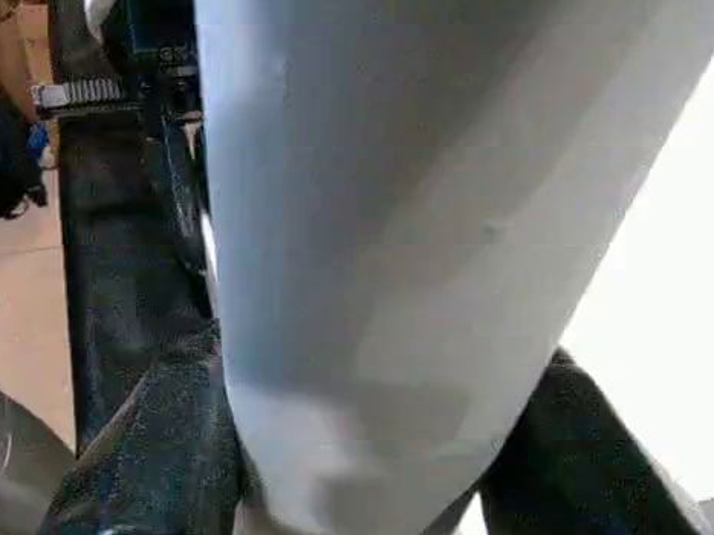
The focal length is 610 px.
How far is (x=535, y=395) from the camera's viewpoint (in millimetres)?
80

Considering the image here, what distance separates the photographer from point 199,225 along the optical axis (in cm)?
23.6

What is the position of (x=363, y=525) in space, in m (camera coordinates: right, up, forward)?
(0.001, -0.034, 0.077)

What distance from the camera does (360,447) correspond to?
0.227ft

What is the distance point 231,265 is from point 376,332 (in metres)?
0.018

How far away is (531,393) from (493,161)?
3.7 cm

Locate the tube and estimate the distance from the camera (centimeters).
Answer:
(399,233), 5.5 centimeters

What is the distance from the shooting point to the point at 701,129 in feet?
1.029

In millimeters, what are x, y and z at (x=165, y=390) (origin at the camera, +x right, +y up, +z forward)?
(-25, -16, 75)

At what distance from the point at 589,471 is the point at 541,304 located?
0.021 metres

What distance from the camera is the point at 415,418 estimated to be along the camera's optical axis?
6.7cm

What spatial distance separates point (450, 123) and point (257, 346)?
3.3cm

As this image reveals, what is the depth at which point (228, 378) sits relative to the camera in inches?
3.01

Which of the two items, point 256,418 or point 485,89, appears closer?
point 485,89

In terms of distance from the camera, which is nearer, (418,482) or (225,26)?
(225,26)

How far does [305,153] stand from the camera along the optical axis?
0.175 feet

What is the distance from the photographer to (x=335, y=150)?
52 millimetres

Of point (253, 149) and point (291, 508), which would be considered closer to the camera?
point (253, 149)
